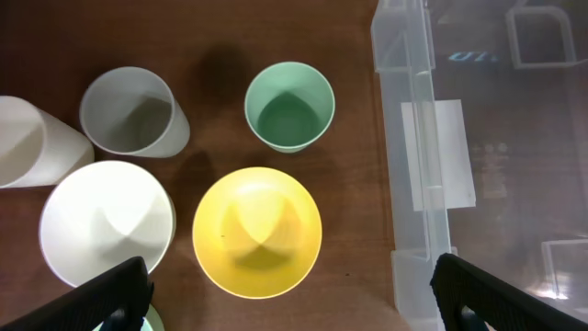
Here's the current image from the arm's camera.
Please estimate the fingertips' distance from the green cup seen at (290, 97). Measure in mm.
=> approx. 252 millimeters
